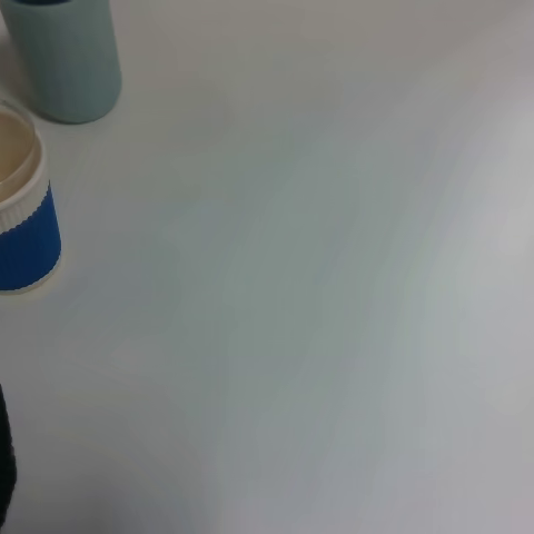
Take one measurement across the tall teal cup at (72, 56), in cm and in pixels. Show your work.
Actual size ≈ 5.9 cm
Opposite edges: (24, 64), (117, 49)
Size in pixels = sqrt((117 - 24)^2 + (64 - 49)^2) = 94 px
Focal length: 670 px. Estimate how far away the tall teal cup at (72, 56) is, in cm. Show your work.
Depth = focal length * actual size / size in pixels = 670 * 5.9 / 94 = 42.1 cm
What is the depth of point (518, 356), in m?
0.378
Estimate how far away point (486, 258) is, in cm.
42.1
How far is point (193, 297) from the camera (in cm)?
39.2
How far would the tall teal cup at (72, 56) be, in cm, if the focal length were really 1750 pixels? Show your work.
Depth = focal length * actual size / size in pixels = 1750 * 5.9 / 94 = 109.8 cm
